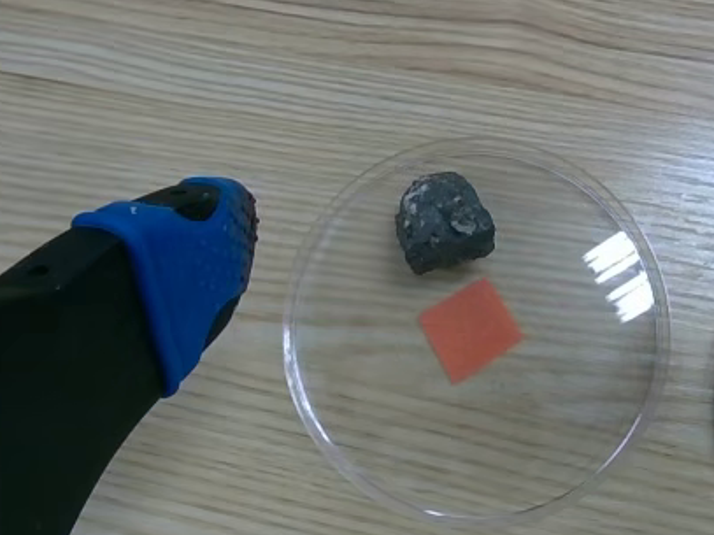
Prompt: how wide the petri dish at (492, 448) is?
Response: Approx. 3.7 inches.

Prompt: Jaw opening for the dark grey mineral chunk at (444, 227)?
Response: Approx. 0.9 inches.

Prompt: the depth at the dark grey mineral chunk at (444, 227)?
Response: Approx. 6.5 inches.

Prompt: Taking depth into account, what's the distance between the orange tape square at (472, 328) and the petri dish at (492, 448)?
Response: Approx. 1.1 inches.

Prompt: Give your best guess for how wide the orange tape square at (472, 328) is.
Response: Approx. 0.8 inches.

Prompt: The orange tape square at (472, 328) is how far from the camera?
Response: Approx. 6.7 inches.

